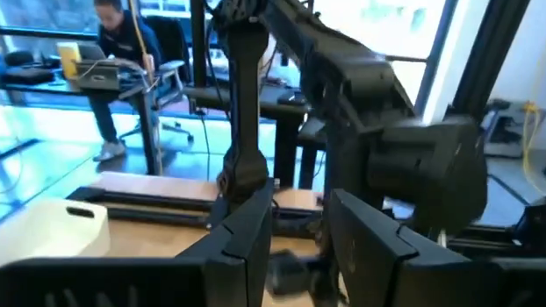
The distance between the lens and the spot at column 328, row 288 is 25.2 cm.
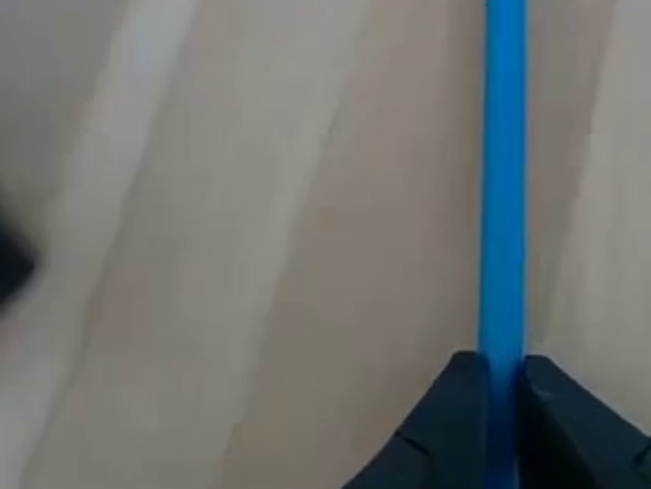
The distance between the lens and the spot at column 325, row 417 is 11.2 cm.
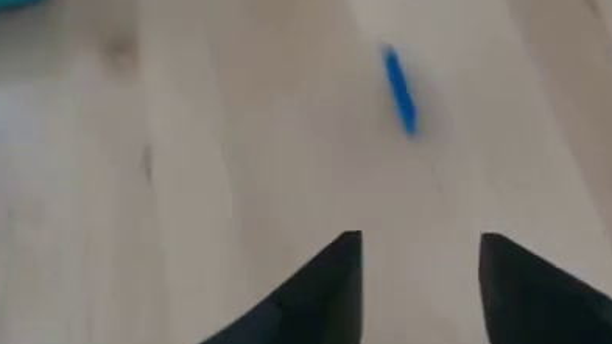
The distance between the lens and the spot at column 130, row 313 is 29.1 cm.
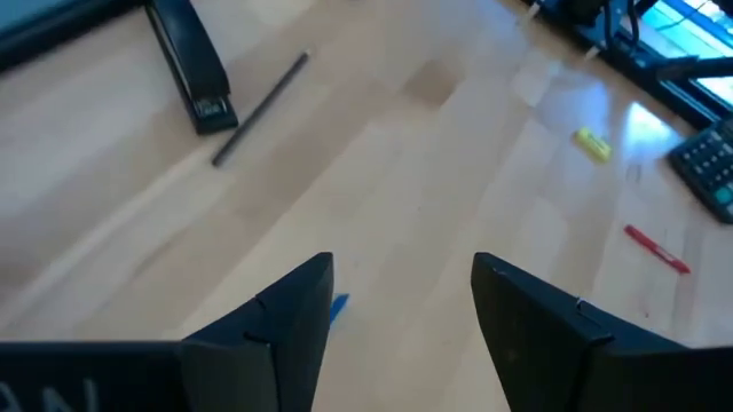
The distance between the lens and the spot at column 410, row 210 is 35.1 cm.
